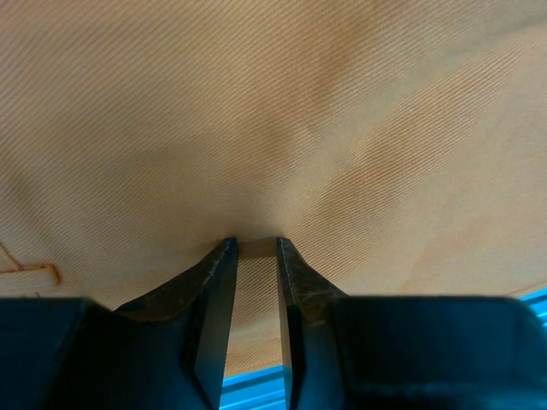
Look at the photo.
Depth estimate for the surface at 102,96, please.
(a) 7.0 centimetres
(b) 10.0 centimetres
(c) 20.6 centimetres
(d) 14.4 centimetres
(b) 10.0 centimetres
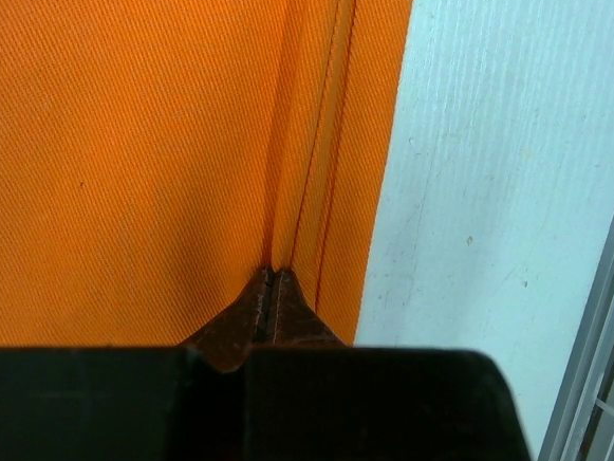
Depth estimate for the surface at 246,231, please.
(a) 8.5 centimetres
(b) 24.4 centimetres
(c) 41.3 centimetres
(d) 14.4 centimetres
(d) 14.4 centimetres
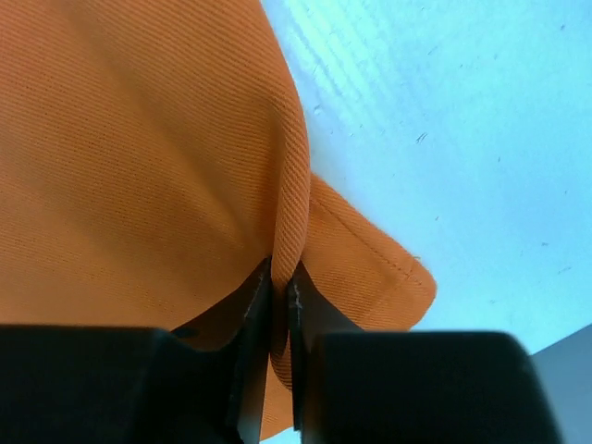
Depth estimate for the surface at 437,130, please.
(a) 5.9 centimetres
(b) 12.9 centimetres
(b) 12.9 centimetres
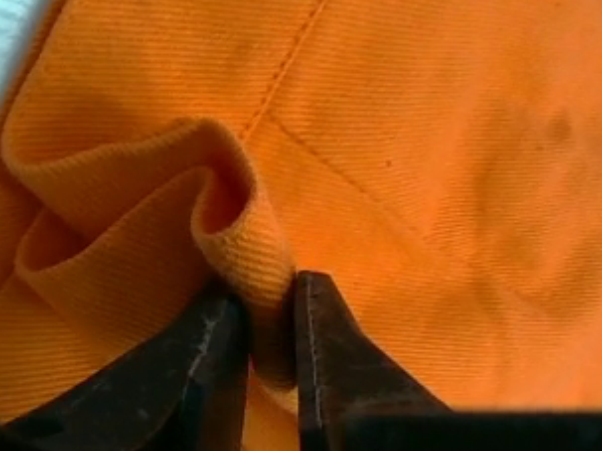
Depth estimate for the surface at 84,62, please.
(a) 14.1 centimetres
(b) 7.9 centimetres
(a) 14.1 centimetres
